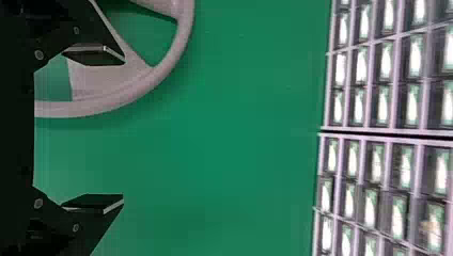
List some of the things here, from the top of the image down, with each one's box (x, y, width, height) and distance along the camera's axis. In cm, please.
small green white packet: [409, 35, 15, 43], 35.7 cm
small green white packet: [380, 42, 13, 39], 39.2 cm
small green white packet: [406, 84, 14, 42], 35.6 cm
small green white packet: [377, 86, 13, 39], 39.2 cm
small green white packet: [354, 89, 10, 35], 42.8 cm
small green white packet: [332, 91, 12, 33], 46.3 cm
small green white packet: [327, 139, 12, 34], 46.3 cm
small green white packet: [347, 141, 13, 36], 42.7 cm
small green white packet: [371, 144, 14, 39], 39.3 cm
small green white packet: [400, 146, 13, 43], 35.5 cm
small green white packet: [435, 148, 16, 47], 31.9 cm
small green white packet: [322, 179, 10, 32], 46.0 cm
small green white packet: [344, 183, 11, 36], 42.7 cm
small green white packet: [364, 190, 13, 38], 39.4 cm
small green white packet: [391, 196, 16, 44], 35.6 cm
small green white packet: [427, 204, 17, 49], 32.2 cm
small green white packet: [322, 218, 11, 33], 46.7 cm
small green white packet: [342, 225, 11, 31], 43.3 cm

